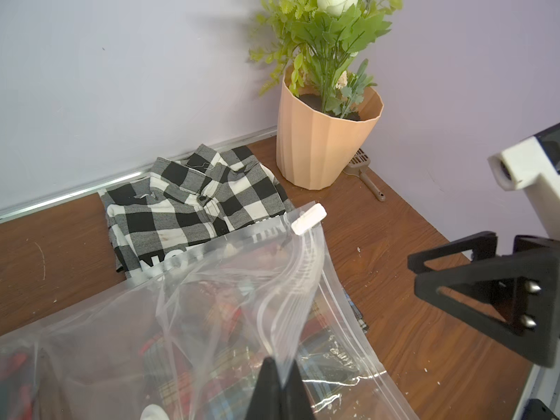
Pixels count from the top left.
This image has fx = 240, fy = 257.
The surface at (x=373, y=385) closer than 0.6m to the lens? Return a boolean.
true
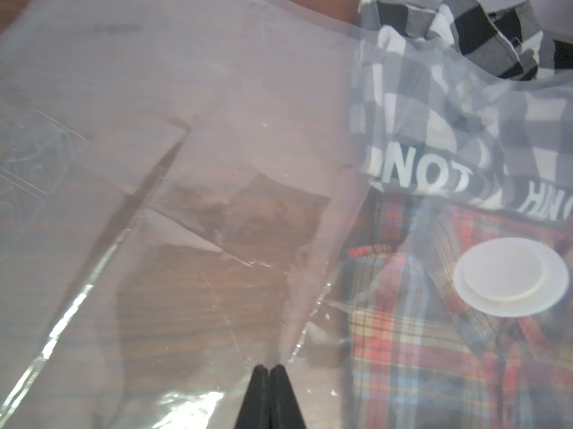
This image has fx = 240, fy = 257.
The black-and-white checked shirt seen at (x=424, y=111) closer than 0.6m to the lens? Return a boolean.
true
